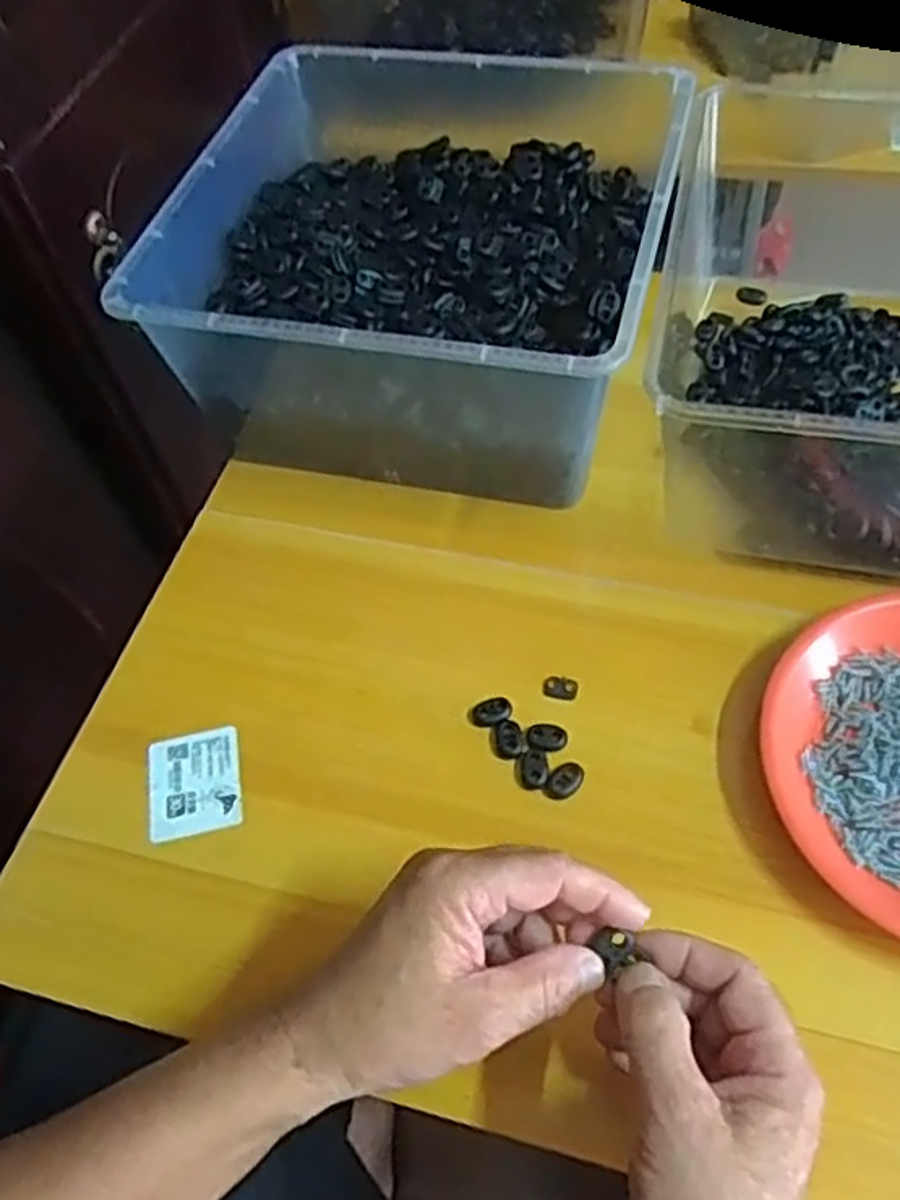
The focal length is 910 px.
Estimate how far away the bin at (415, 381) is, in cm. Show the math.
Endpoints: (101, 288), (647, 288)
Actual span ≈ 36.2 cm
Apparent span = 647 − 101 = 546 px
Distance = focal length × actual span / apparent span = 910 × 36.2 / 546 = 60.3 cm
